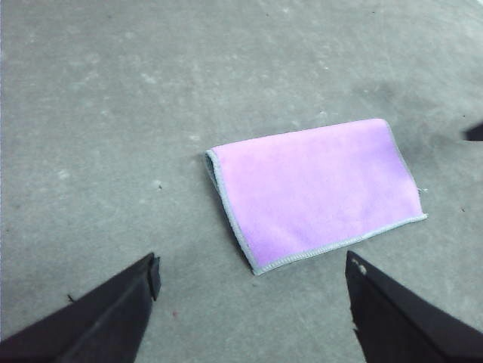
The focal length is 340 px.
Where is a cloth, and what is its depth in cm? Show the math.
Position in the image: (306, 193)
Edges: (297, 131), (335, 247)
Apparent span = √((335 - 297)² + (247 - 131)²) = 122 px
Physical span ≈ 13.2 cm
Depth = focal length · physical span / apparent span = 340 · 13.2 / 122 = 36.8 cm
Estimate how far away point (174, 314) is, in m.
0.264
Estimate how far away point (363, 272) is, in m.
0.111
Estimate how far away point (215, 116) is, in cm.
38.3
